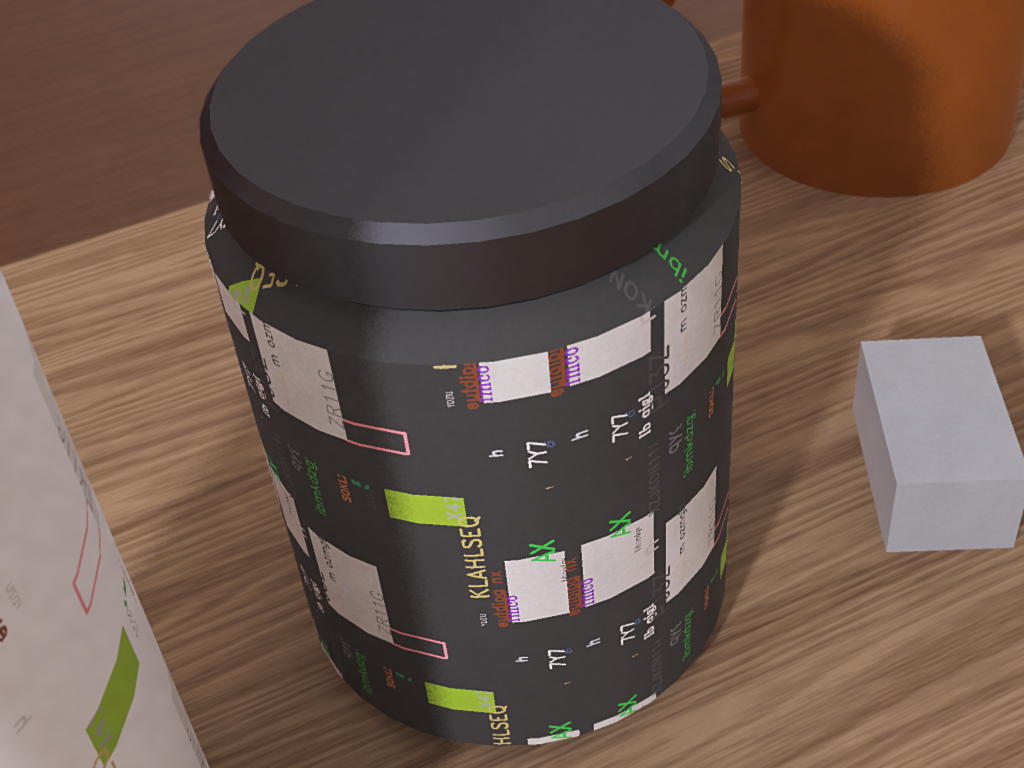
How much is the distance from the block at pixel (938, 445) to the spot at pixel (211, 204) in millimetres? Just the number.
153
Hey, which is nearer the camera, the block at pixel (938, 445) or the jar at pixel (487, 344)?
jar
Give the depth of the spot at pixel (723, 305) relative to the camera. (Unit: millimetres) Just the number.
213
